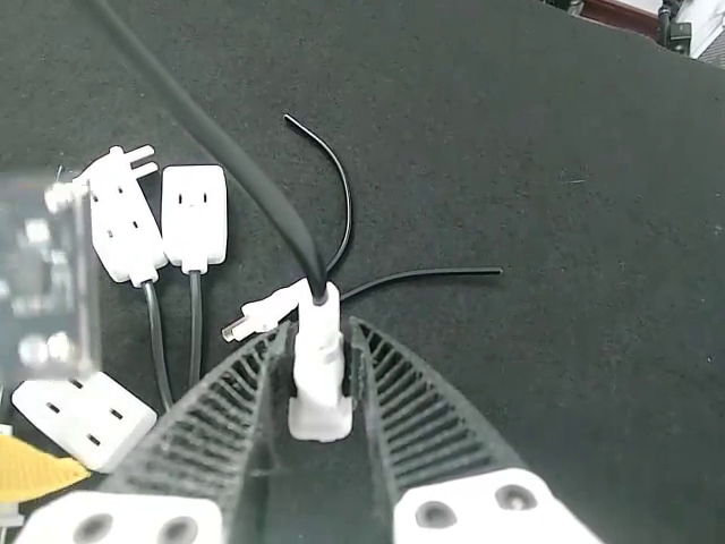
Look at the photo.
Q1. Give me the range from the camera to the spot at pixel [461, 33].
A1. Approx. 14.3 in

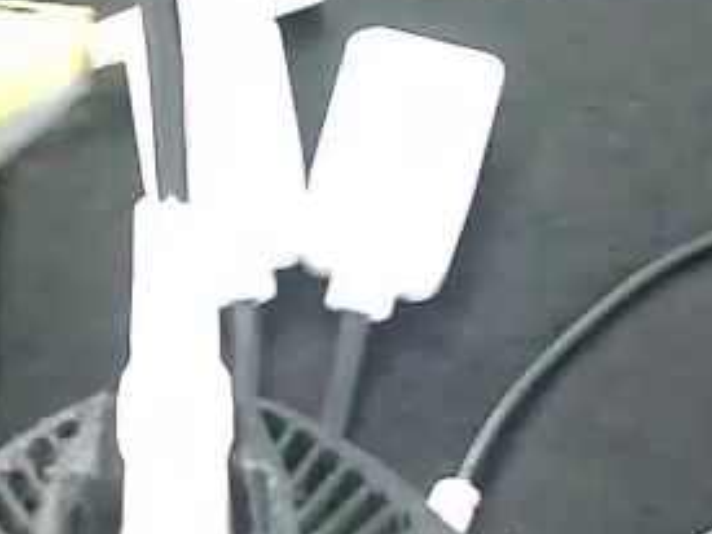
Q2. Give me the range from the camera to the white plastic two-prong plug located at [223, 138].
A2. Approx. 8.9 in

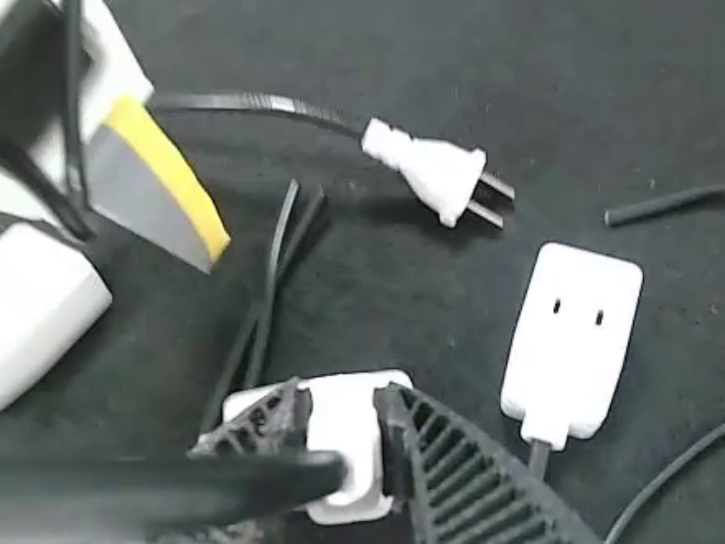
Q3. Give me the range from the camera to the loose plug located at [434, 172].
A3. Approx. 9.3 in

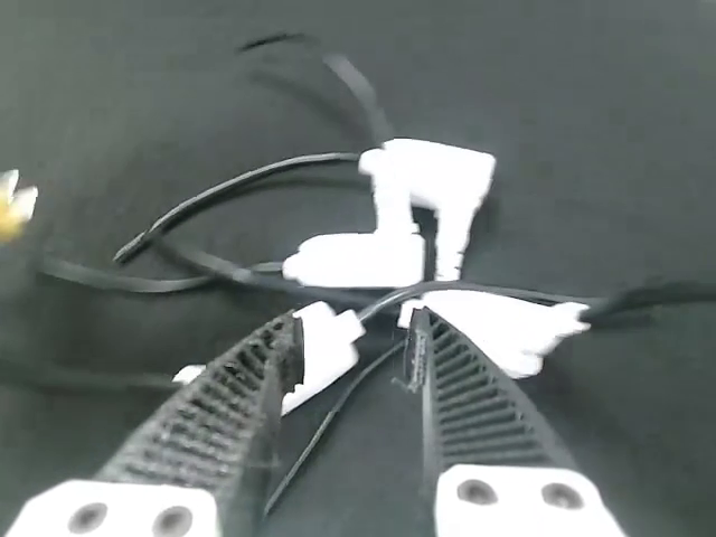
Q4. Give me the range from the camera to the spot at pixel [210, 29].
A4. Approx. 11.7 in

